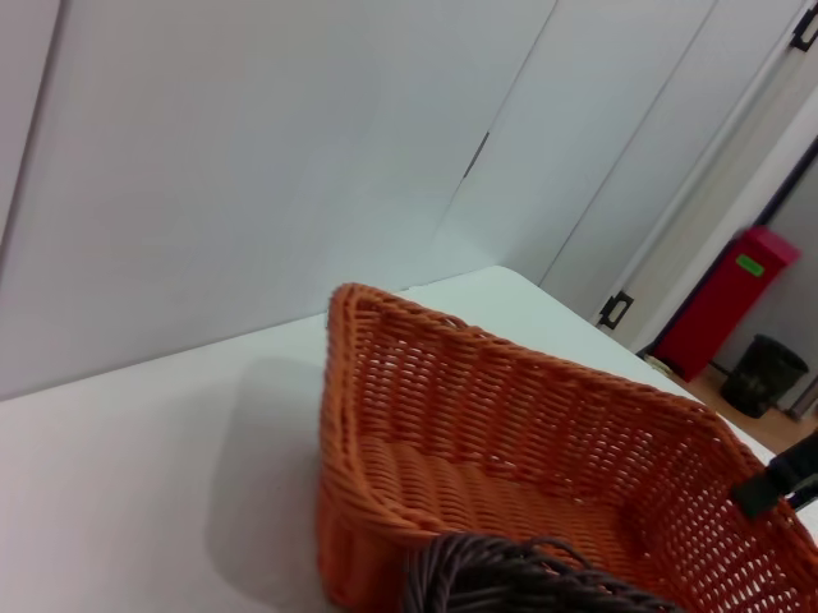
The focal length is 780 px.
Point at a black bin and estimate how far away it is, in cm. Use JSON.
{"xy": [764, 374], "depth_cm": 308.8}
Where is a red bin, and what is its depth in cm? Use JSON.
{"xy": [730, 300], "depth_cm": 298.6}
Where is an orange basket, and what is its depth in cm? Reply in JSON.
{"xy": [510, 447], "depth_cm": 54.5}
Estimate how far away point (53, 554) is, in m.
0.360
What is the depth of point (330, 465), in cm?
34.5
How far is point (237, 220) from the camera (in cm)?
46.4
